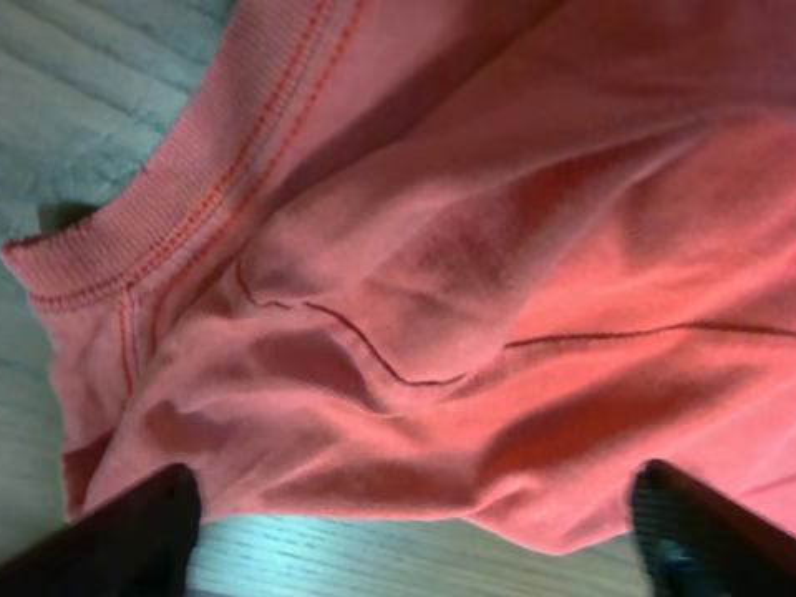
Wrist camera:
[request] Which side border of the image, left or right, has more space between it and the ribbed hem at (72, 266)?
A: right
B: left
[reply] A
[request] If the image gets a direction arrow showing which way the gripper must move to reach the ribbed hem at (72, 266), does it point left or right?
A: left
B: right
[reply] A
